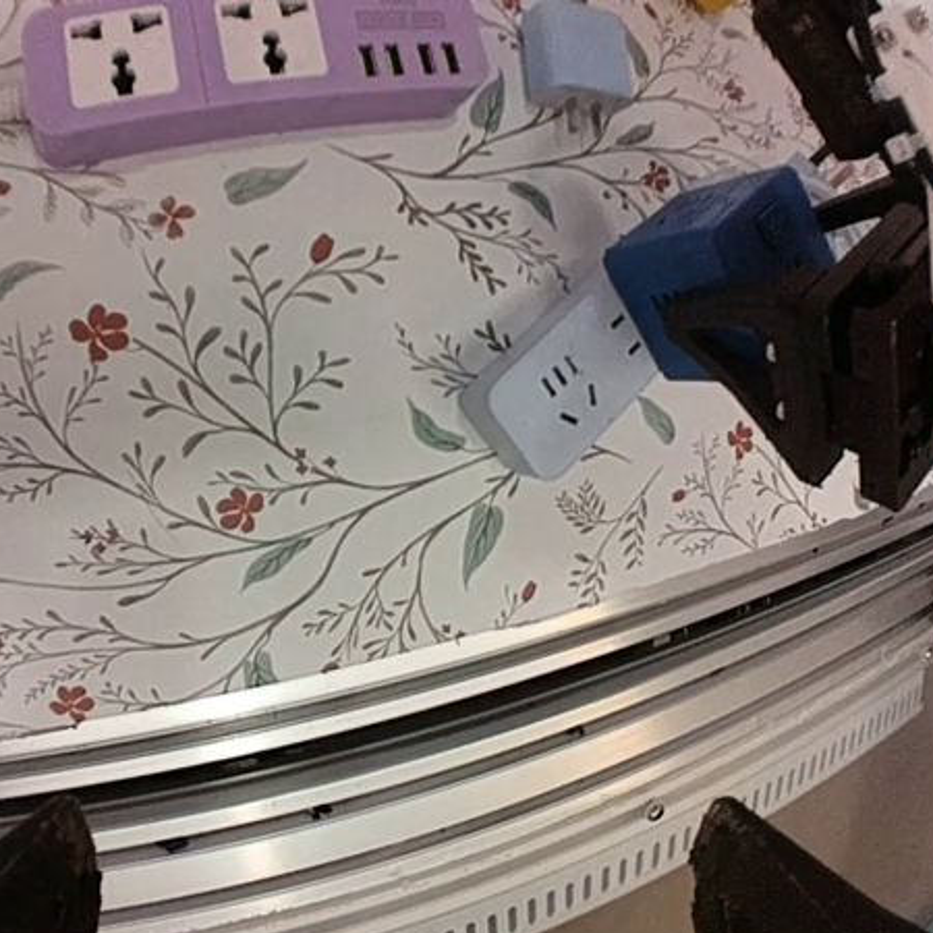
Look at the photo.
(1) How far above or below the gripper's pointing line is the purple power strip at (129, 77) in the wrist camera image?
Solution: up by 4.9 inches
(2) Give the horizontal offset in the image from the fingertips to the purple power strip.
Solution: left by 3.2 inches
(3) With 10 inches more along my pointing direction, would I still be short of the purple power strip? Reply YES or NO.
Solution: NO
